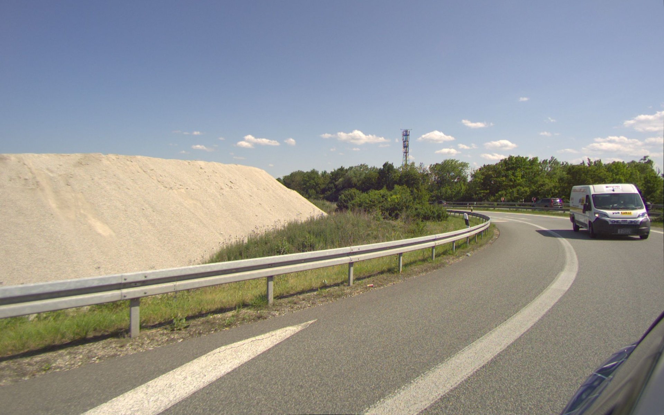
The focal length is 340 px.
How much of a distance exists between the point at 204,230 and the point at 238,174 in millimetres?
16240

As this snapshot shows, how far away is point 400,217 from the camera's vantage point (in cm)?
3600

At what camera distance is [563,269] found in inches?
322

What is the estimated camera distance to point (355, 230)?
2585 cm

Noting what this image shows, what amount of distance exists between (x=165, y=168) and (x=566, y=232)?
3472cm

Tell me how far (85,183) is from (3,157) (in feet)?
18.1

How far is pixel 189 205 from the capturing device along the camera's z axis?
32.2 metres

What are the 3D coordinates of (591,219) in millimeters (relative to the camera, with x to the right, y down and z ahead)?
(12519, 736, 16294)

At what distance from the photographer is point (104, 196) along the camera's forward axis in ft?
89.3

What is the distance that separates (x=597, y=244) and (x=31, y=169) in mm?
35137

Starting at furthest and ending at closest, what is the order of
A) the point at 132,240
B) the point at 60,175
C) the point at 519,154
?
the point at 519,154 > the point at 60,175 > the point at 132,240

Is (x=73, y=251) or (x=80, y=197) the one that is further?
(x=80, y=197)

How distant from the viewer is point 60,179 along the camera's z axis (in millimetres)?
26284

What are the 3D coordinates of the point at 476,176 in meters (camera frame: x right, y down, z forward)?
(32.99, -5.88, 76.31)

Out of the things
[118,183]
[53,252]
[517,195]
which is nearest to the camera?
[53,252]

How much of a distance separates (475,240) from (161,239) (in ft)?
73.5

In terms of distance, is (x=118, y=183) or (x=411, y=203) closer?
(x=118, y=183)

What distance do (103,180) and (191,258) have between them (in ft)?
35.0

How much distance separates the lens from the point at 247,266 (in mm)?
22487

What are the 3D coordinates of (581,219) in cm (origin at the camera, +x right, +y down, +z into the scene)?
(1348, 83, 1820)

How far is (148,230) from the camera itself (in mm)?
26598

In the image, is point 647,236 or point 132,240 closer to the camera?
point 647,236

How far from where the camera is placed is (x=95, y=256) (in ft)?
72.9
